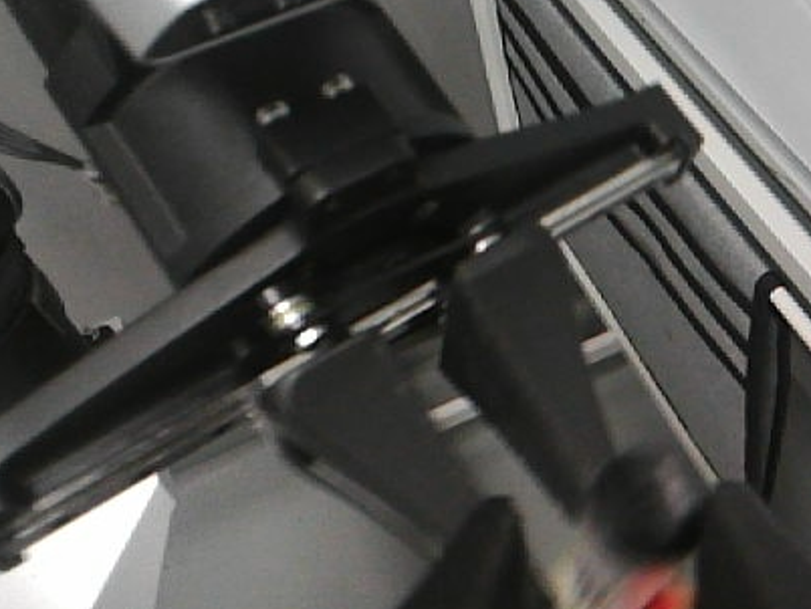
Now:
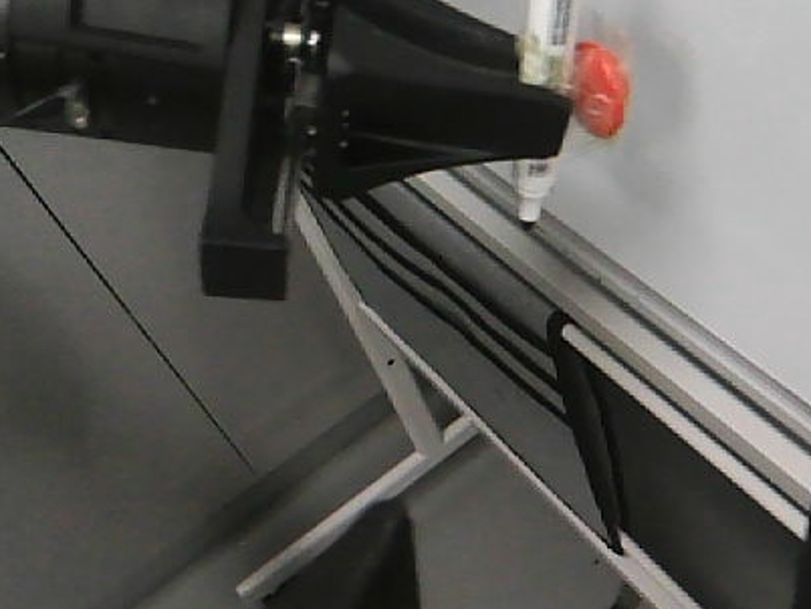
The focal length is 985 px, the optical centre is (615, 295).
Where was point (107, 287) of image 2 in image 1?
hidden
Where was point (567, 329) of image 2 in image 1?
[778, 292]
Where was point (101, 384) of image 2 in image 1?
hidden
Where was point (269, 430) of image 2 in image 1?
hidden
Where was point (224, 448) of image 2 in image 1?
hidden
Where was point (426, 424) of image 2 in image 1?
hidden
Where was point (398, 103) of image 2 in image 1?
moved
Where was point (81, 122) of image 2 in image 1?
moved
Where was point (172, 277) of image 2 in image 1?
hidden
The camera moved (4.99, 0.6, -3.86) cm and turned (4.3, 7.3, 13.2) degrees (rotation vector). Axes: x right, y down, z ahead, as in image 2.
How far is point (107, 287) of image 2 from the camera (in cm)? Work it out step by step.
Match in image 1: hidden, so can't triangulate
Depth ≈ 99.6 cm
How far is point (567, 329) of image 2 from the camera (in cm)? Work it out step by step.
Match in image 1: (778, 292)
Lens distortion: small
With the camera's turn undone = (778, 292) rotated by (-4.3, -7.3, -13.2) degrees = (656, 343)
Parallax in x = 656 - 567 = 89 px
Pixels from centre = 656 - 615 = 41 px
Depth = (focal length × move right - pixels from centre × move ahead) / parallax = (985 × 4.99 - 41 × (-3.86)) / 89 = (4915.15 - (-158.26)) / 89 = 5073.41 / 89 = 57.0 cm
